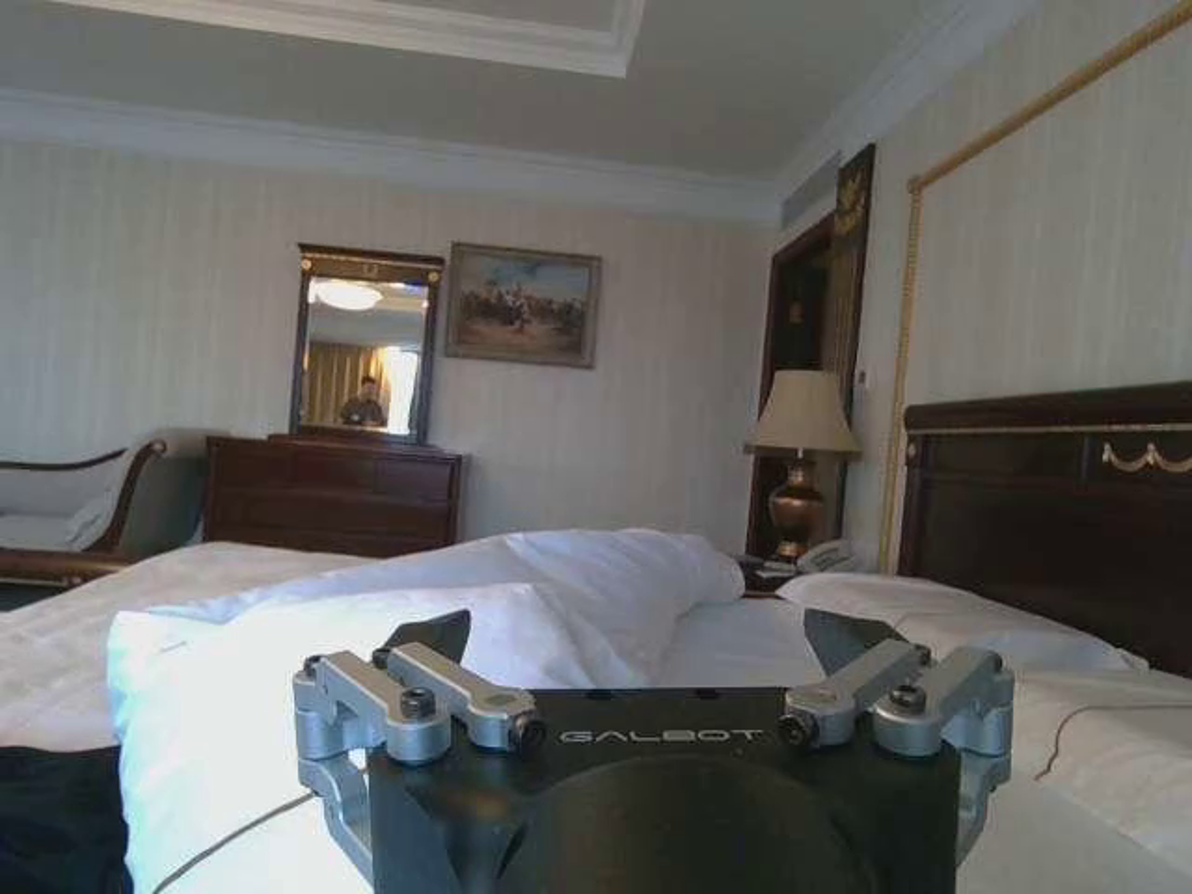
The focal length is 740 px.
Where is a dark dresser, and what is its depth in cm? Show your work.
Position in the image: (291, 492)
Edge pixels: (208, 486), (456, 505)
Apparent size = √((456 - 208)² + (505 - 486)²) = 249 px
True size ≈ 108.4 cm
Distance from the camera = focal length × true size / apparent size = 740 × 108.4 / 249 = 322.2 cm
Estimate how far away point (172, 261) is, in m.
3.599
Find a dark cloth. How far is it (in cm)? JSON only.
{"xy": [64, 833], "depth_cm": 55.6}
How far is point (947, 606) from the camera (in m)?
1.627
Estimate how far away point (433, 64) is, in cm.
290.5
